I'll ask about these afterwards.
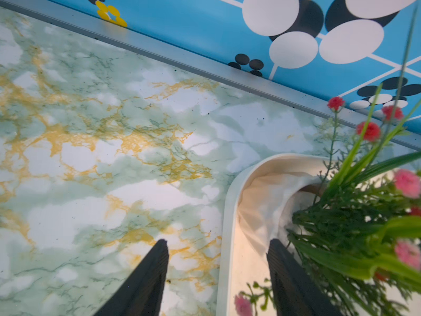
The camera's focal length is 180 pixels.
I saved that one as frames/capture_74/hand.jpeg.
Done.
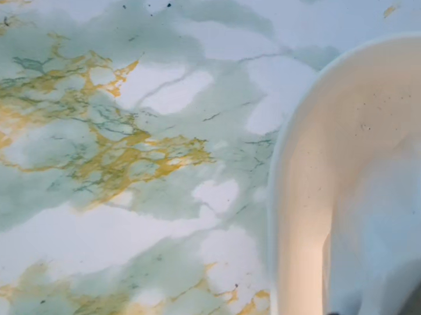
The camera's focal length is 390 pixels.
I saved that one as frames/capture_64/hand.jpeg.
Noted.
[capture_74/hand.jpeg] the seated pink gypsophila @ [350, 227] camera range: 10.6cm.
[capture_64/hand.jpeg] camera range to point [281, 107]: 19.3cm.
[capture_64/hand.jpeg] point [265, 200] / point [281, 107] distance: 4.3cm.
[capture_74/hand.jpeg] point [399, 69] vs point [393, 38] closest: Point [393, 38].
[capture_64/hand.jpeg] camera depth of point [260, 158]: 19.5cm.
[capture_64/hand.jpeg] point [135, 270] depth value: 20.7cm.
